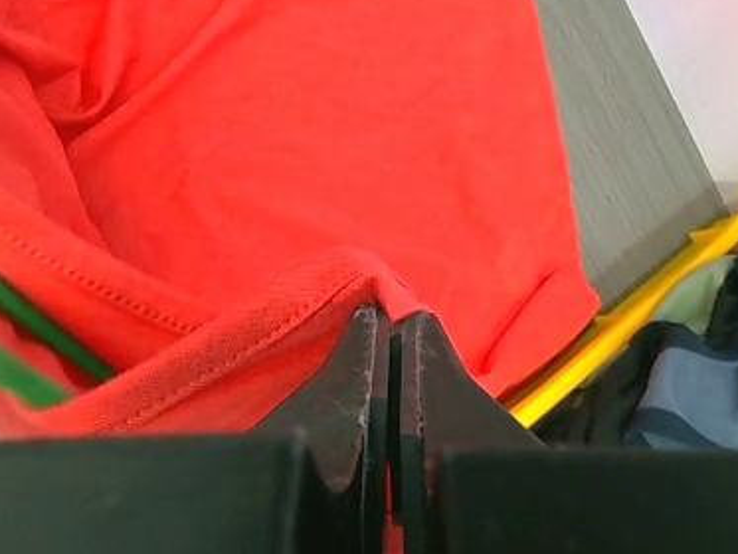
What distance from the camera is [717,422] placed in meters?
0.46

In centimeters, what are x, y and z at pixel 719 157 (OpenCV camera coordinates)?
(29.0, -9.9, 61.9)

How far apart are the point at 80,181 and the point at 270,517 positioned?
41.8cm

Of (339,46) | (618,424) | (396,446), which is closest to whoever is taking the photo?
(396,446)

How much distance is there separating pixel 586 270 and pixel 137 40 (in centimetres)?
34.6

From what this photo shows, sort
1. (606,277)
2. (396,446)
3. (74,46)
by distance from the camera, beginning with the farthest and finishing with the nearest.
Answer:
(606,277) > (74,46) > (396,446)

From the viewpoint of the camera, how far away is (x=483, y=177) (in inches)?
20.95

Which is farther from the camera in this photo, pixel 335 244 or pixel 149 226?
pixel 335 244

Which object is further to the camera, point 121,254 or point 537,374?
point 537,374

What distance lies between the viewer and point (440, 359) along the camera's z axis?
0.373 ft

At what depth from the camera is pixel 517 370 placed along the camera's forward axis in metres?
0.49

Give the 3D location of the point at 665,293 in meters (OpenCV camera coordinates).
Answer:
(0.201, 0.011, 0.515)

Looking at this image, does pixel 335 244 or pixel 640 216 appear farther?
pixel 640 216

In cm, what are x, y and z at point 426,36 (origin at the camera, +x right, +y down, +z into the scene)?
(4.0, -16.6, 52.5)

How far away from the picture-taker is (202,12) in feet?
1.51

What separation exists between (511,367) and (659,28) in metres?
0.32

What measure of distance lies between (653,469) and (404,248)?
46.8 centimetres

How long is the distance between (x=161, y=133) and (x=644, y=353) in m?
0.32

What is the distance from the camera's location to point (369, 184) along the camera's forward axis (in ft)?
1.63

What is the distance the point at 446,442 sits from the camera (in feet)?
0.28

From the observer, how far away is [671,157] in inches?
24.30

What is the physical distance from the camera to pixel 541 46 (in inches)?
22.38

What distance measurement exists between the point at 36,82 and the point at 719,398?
429mm
